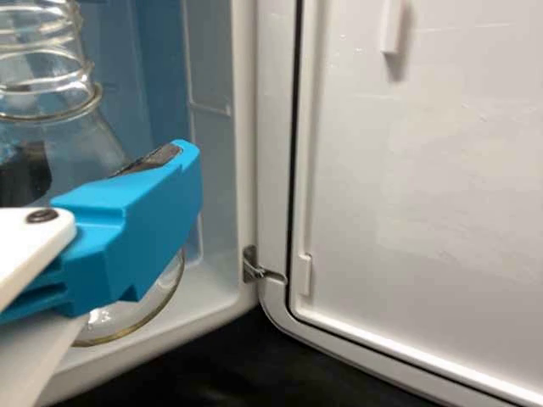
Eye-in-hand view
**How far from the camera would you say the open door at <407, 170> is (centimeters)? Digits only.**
22.2

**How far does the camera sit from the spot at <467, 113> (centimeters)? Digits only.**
19.7

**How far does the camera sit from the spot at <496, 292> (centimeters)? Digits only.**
21.6

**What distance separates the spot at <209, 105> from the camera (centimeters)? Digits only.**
29.4

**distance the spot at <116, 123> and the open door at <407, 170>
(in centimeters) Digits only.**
32.4

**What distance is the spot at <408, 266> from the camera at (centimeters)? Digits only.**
24.1

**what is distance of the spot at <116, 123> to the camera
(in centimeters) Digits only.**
41.4

